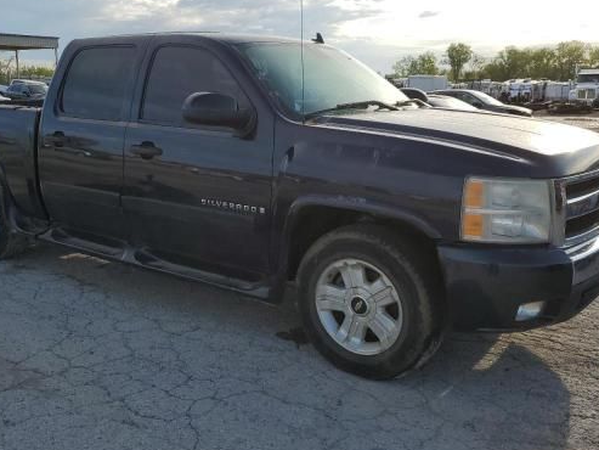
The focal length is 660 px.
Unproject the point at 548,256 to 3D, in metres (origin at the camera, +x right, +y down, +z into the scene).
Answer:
(1.18, 0.15, 3.17)

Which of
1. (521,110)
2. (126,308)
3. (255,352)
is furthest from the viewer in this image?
(521,110)

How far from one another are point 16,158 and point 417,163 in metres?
3.52

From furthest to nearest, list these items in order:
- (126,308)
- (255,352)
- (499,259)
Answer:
(126,308) → (255,352) → (499,259)

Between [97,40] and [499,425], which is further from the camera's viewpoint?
[97,40]

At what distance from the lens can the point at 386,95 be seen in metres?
4.61

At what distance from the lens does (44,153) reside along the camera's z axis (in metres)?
5.01

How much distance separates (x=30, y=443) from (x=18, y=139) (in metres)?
3.01

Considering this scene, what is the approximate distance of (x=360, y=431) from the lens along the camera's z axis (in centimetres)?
314

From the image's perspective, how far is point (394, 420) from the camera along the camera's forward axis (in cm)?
325

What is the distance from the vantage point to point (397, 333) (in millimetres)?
3467

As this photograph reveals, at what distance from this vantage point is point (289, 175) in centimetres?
366

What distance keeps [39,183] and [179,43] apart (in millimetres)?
1755

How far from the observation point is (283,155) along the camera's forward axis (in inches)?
145

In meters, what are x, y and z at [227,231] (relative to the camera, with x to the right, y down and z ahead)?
(-0.44, 0.04, 3.99)

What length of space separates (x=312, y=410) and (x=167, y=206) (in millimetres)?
1679

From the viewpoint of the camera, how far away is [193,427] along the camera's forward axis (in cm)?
313

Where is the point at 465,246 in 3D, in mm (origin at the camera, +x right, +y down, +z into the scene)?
(805, 102, 3215)

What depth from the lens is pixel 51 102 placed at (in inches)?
197

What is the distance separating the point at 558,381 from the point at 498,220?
1.12 metres

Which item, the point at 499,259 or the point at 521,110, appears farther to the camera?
the point at 521,110

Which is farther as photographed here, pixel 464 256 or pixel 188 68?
pixel 188 68

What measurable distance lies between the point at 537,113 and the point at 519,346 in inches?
1467
